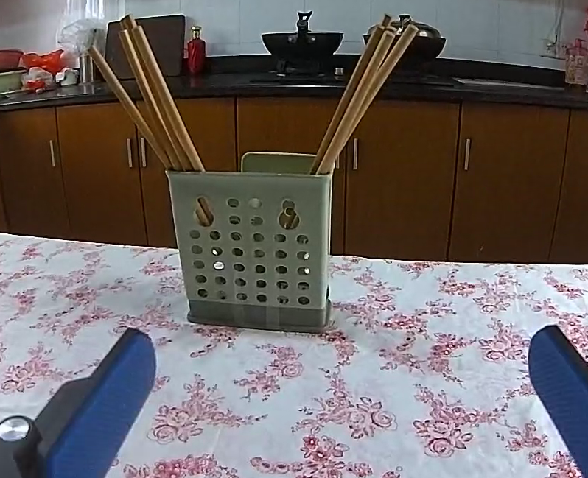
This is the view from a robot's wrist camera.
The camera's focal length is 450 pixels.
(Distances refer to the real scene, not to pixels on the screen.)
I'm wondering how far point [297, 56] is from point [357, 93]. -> 4.5 feet or so.
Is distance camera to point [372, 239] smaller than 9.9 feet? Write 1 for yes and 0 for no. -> 1
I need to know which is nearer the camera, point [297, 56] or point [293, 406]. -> Should be point [293, 406].
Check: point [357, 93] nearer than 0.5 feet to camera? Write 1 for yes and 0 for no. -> 0
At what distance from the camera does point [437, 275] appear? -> 1.6 feet, roughly.
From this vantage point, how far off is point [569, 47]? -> 5.4 feet, roughly.
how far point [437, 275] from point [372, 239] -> About 3.6 feet, straight-line.
